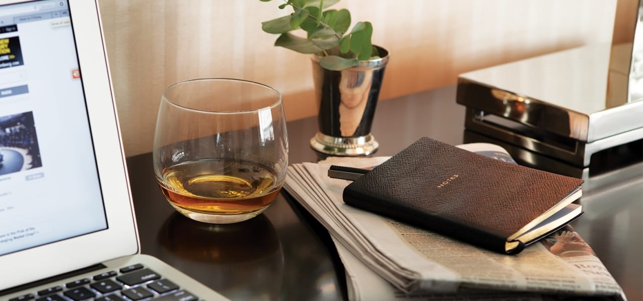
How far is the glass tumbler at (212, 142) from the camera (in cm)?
111.2
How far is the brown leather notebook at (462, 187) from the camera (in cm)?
109.3
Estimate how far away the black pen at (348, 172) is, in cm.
115.2
